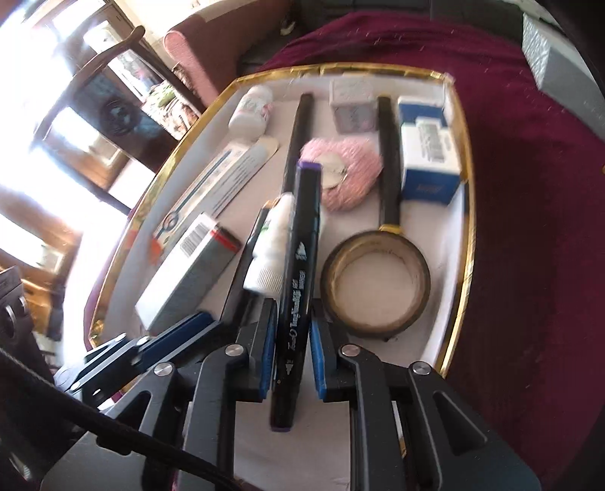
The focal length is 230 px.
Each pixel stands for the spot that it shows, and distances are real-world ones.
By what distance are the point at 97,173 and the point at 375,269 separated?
3.070m

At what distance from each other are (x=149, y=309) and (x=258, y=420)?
10.4cm

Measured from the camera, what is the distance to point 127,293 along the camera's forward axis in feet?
0.564

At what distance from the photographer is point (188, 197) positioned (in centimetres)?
17.8

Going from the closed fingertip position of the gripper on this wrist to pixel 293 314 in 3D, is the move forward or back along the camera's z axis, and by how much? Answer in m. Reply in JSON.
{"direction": "back", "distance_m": 0.027}

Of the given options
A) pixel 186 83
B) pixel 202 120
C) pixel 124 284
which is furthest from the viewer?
pixel 186 83

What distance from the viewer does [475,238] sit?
4.46 inches

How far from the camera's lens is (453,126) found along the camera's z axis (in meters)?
0.110

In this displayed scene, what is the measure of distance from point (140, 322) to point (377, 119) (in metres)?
0.266

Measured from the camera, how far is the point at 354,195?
5.48 inches

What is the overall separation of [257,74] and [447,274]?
26.5cm

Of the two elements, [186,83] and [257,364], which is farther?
[186,83]

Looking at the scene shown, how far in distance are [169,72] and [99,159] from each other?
8.222 feet

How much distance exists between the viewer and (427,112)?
0.119 meters

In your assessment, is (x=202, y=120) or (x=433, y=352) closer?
(x=433, y=352)

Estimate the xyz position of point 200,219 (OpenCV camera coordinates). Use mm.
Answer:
(-61, -19, 151)

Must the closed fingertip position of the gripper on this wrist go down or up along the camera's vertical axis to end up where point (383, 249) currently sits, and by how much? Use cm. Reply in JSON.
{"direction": "up", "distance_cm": 3.6}

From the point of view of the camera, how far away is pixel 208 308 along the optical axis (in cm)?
15.5

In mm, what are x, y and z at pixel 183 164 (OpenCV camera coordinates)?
(-102, -79, 196)

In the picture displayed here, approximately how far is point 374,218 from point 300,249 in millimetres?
63

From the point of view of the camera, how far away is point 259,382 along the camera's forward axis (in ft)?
0.218

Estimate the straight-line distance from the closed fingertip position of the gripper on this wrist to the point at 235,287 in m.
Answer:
0.038

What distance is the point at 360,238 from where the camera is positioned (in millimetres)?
121

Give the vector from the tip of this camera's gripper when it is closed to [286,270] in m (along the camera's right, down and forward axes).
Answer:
(-0.003, -0.026, -0.024)

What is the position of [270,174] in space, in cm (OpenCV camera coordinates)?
(-1.6, -6.0, 18.4)

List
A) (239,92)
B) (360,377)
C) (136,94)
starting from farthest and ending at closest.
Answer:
(136,94), (239,92), (360,377)
